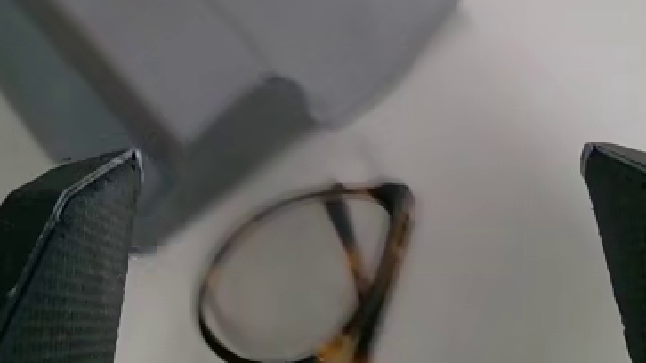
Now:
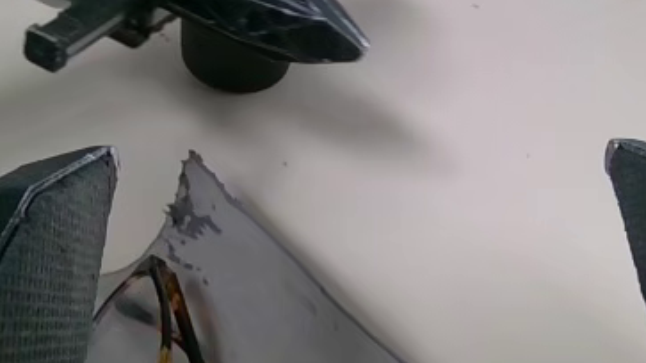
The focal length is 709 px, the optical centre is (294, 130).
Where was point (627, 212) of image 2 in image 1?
on the gripper
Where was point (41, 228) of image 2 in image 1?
on the gripper
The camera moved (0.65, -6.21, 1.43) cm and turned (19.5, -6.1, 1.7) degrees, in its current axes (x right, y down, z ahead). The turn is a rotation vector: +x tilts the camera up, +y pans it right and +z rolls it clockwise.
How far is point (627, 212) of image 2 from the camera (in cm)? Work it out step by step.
Match in image 1: it moves with the camera, so can't triangulate
Depth ≈ 9.7 cm
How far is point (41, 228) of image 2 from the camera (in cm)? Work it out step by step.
Match in image 1: it moves with the camera, so can't triangulate
Depth ≈ 7.5 cm
